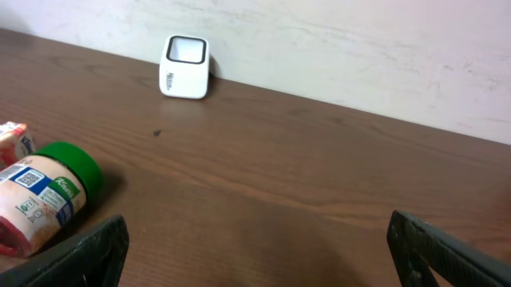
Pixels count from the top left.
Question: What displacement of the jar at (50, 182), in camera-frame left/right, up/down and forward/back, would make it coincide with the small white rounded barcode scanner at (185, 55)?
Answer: Right 3.7 cm, up 20.0 cm and forward 28.3 cm

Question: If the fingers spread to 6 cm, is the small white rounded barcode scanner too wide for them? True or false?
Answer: True

